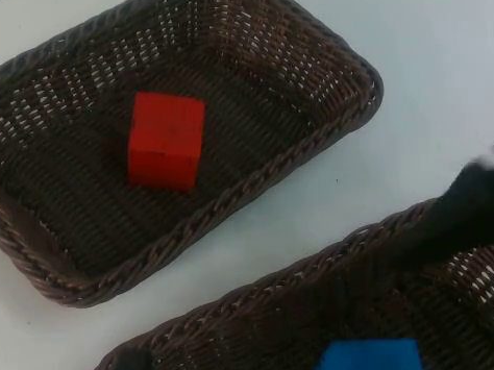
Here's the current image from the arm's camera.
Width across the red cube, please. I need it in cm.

Roughly 5.0 centimetres.

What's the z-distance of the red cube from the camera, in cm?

Roughly 43.4 centimetres.

